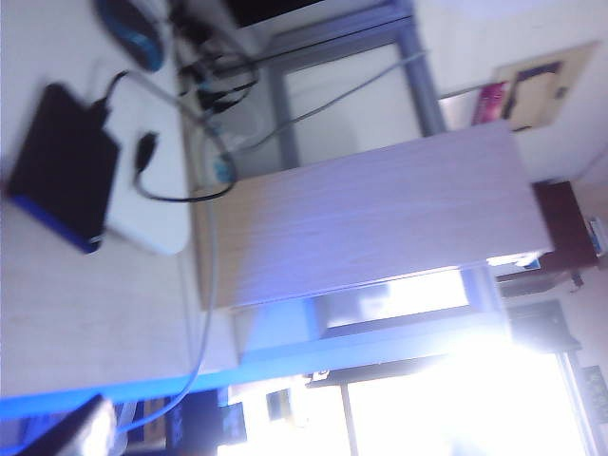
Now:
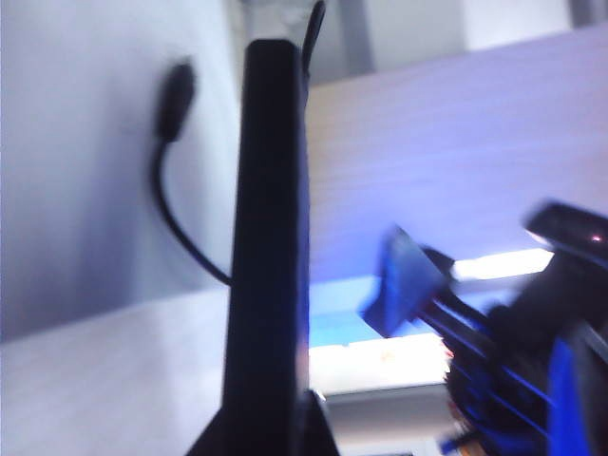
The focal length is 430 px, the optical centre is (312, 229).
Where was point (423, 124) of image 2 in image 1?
[317, 204]
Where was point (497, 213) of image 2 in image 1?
[363, 258]
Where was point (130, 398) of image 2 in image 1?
[95, 299]
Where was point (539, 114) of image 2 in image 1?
[386, 196]
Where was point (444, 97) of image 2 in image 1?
[329, 187]
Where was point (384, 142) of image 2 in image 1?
[293, 214]
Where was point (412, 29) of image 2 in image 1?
[330, 157]
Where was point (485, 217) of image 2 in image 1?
[356, 260]
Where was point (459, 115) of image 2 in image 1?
[338, 198]
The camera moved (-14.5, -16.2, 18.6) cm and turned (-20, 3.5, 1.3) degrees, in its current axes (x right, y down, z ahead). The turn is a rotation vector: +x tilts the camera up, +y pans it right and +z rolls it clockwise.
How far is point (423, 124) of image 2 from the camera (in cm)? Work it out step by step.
Same point in image 1: (317, 204)
Lens distortion: small
Corrected for the turn = (317, 204) rotated by (20, -3.5, -1.3) degrees = (287, 44)
Parallax in x = 287 − 423 = -136 px
Pixels from centre = 287 − 312 = -25 px
Depth = (focal length × move right − pixels from centre × move ahead) ÷ parallax = (430 × (-14.5) − (-25) × 18.6) ÷ (-136) = (-6235 − (-465)) ÷ (-136) = -5770 ÷ (-136) = 42.4 cm
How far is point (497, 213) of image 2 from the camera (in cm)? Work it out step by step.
Same point in image 1: (363, 258)
Lens distortion: small
Corrected for the turn = (363, 258) rotated by (20, -3.5, -1.3) degrees = (337, 104)
Parallax in x = 337 − 497 = -160 px
Pixels from centre = 337 − 312 = 25 px
Depth = (focal length × move right − pixels from centre × move ahead) ÷ parallax = (430 × (-14.5) − 25 × 18.6) ÷ (-160) = (-6235 − 465) ÷ (-160) = -6700 ÷ (-160) = 41.9 cm
